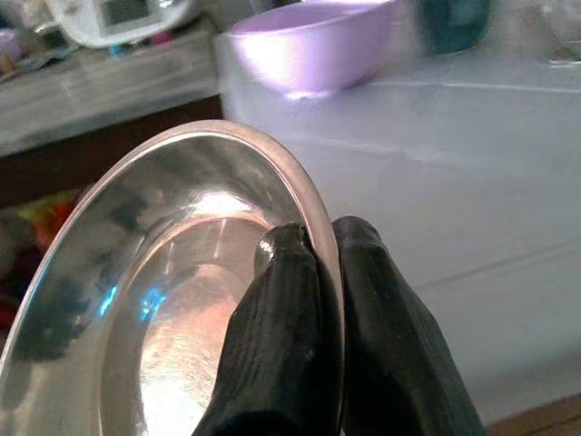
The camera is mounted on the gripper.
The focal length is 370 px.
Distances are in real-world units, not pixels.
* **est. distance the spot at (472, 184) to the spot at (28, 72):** 1020 millimetres.
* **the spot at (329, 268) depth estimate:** 74 millimetres.
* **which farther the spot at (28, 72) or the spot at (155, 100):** The spot at (28, 72).
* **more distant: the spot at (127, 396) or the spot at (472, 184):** The spot at (472, 184).
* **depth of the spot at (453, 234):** 155 millimetres.
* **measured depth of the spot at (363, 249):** 73 millimetres.
